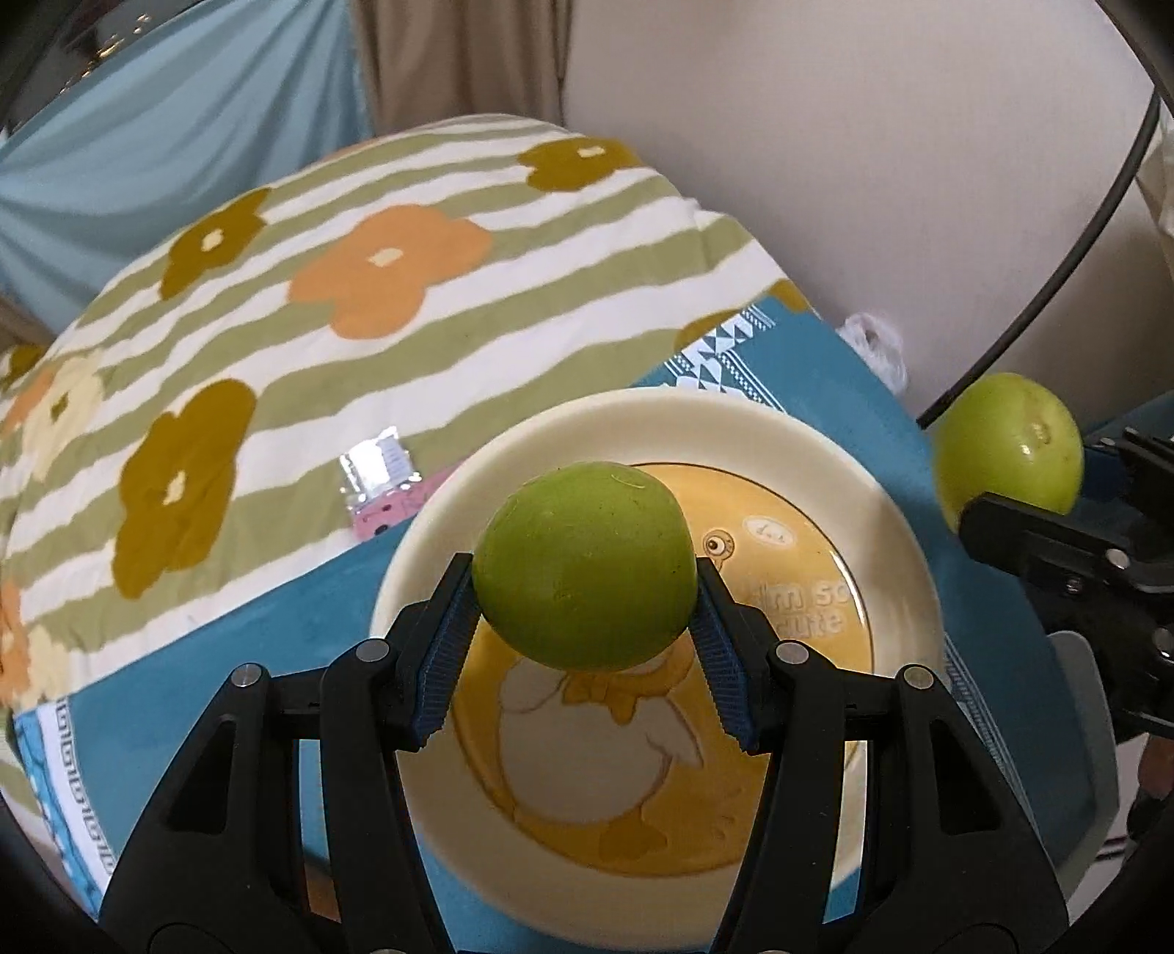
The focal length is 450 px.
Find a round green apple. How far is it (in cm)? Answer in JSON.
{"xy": [585, 564], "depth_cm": 8.9}
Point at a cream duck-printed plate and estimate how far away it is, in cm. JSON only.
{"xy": [593, 803], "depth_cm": 11.7}
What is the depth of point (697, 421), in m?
0.172
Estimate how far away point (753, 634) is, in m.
0.082
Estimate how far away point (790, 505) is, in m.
0.175
